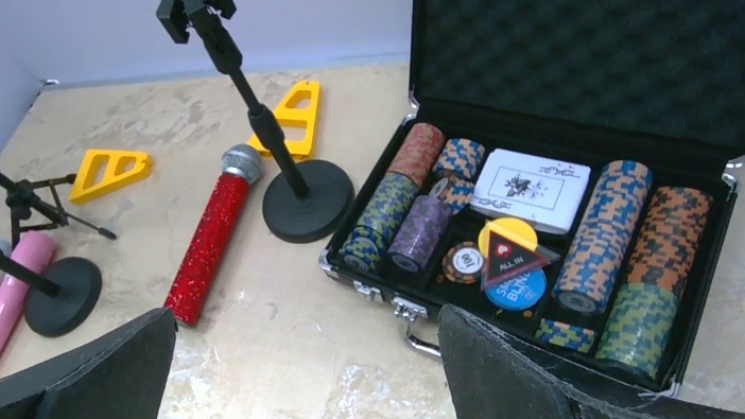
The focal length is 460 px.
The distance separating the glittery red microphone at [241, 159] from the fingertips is 43.4 centimeters.
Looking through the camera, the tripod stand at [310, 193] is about 52.7 centimeters away.
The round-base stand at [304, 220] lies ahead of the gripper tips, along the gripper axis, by 30.4 centimeters.
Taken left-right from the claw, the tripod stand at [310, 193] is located 0.6 centimeters to the right.
